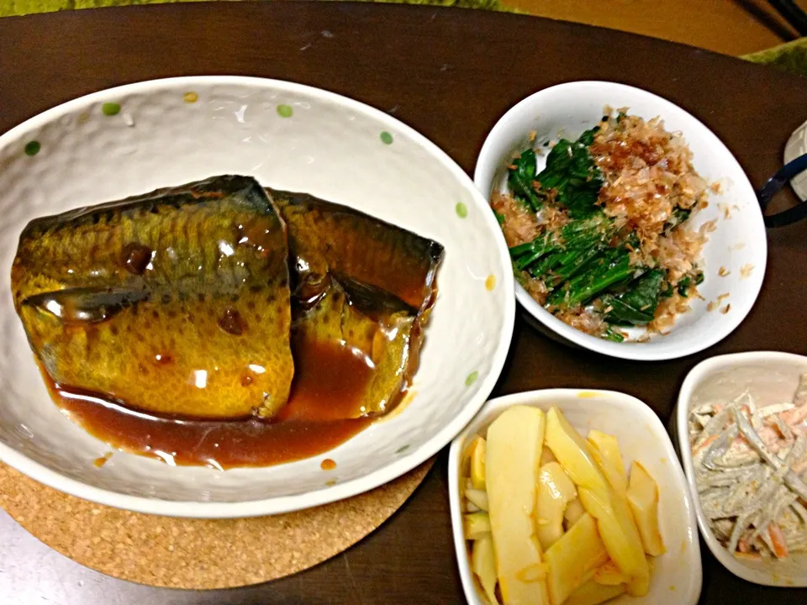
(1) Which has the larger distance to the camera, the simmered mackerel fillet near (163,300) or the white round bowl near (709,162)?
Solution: the white round bowl
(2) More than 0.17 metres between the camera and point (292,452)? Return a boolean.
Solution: true
